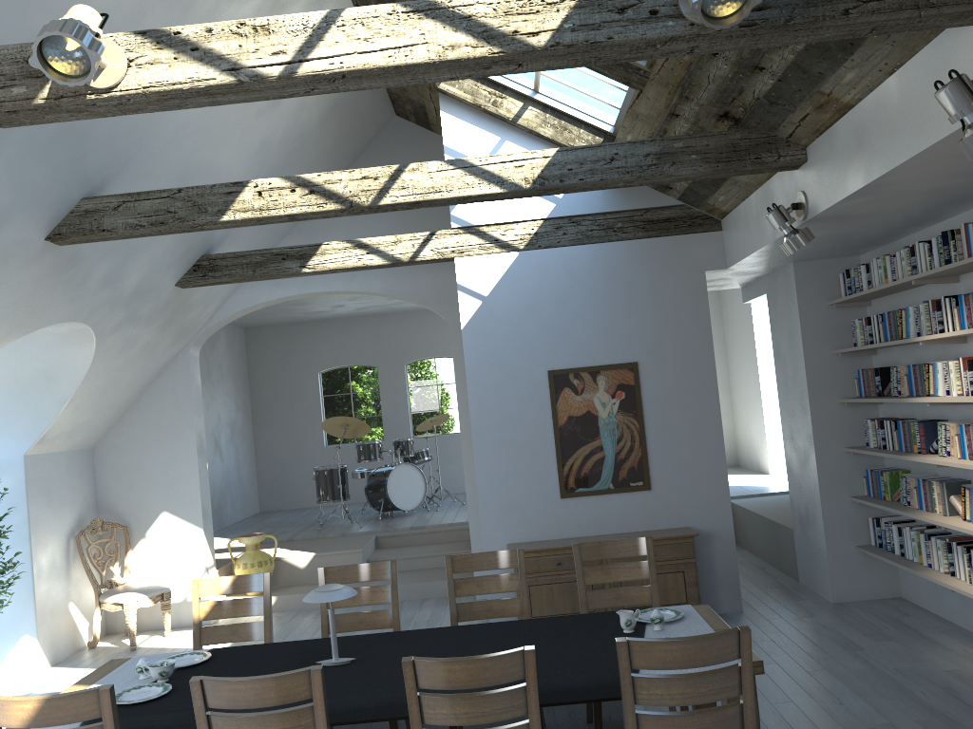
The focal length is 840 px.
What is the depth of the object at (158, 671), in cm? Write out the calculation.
Endpoints: (145, 667), (175, 667)
True size ≈ 13.6 cm
Apparent size = 175 - 145 = 30 px
Distance = focal length · true size / apparent size = 840 · 13.6 / 30 = 380.8 cm
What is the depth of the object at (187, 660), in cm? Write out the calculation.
Endpoints: (174, 661), (211, 653)
True size ≈ 18.6 cm
Apparent size = √((211 - 174)² + (661 - 653)²) = 38 px
Distance = focal length · true size / apparent size = 840 · 18.6 / 38 = 411.2 cm
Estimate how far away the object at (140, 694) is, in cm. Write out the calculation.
Endpoints: (116, 699), (171, 687)
True size ≈ 24.8 cm
Apparent size = √((171 - 116)² + (699 - 687)²) = 56 px
Distance = focal length · true size / apparent size = 840 · 24.8 / 56 = 372.0 cm
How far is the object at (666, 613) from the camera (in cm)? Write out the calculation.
Endpoints: (636, 616), (683, 613)
True size ≈ 23.0 cm
Apparent size = √((683 - 636)² + (616 - 613)²) = 47 px
Distance = focal length · true size / apparent size = 840 · 23.0 / 47 = 411.1 cm
